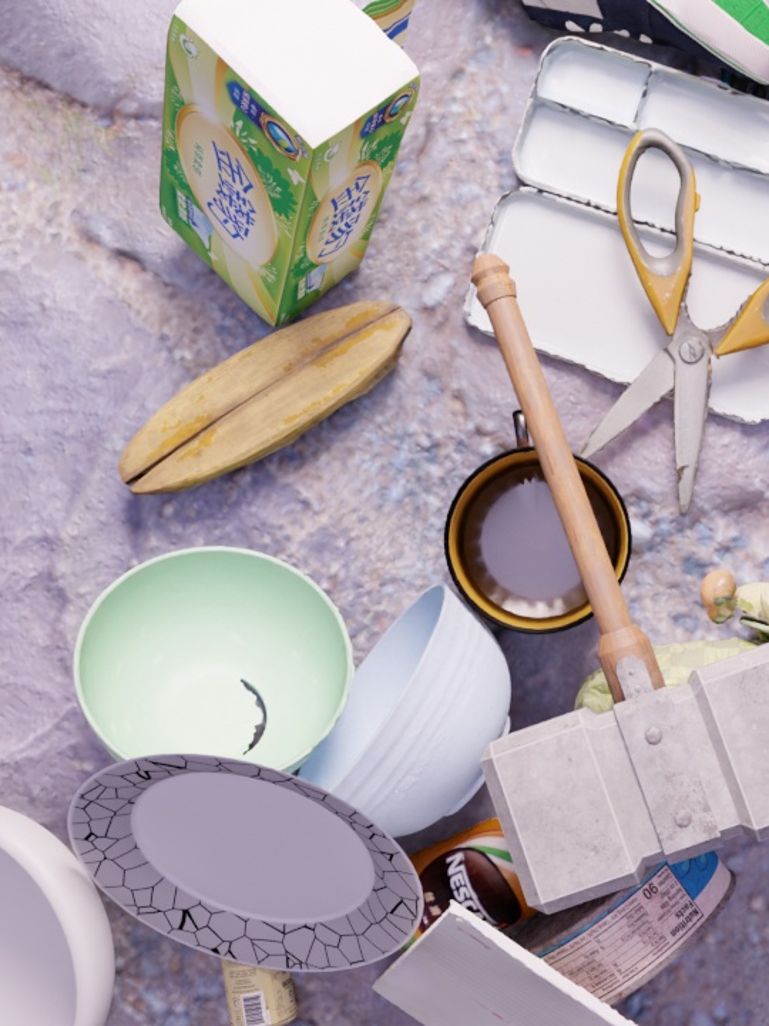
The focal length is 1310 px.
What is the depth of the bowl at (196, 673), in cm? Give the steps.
Edge pixels: (74, 662), (354, 664)
Real span ≈ 15.9 cm
Apparent span = √((354 - 74)² + (664 - 662)²) = 280 px
Distance = focal length × real span / apparent span = 1310 × 15.9 / 280 = 74.4 cm
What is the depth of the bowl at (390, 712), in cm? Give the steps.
Edge pixels: (485, 625), (363, 813)
Real span ≈ 12.4 cm
Apparent span = √((485 - 363)² + (813 - 625)²) = 224 px
Distance = focal length × real span / apparent span = 1310 × 12.4 / 224 = 72.5 cm
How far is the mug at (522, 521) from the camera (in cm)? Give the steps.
Edge pixels: (591, 463), (478, 615)
Real span ≈ 10.8 cm
Apparent span = √((591 - 478)² + (615 - 463)²) = 189 px
Distance = focal length × real span / apparent span = 1310 × 10.8 / 189 = 74.9 cm
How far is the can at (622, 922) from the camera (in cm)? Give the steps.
Edge pixels: (519, 944), (727, 866)
Real span ≈ 12.2 cm
Apparent span = √((727 - 519)² + (944 - 866)²) = 222 px
Distance = focal length × real span / apparent span = 1310 × 12.2 / 222 = 72.0 cm
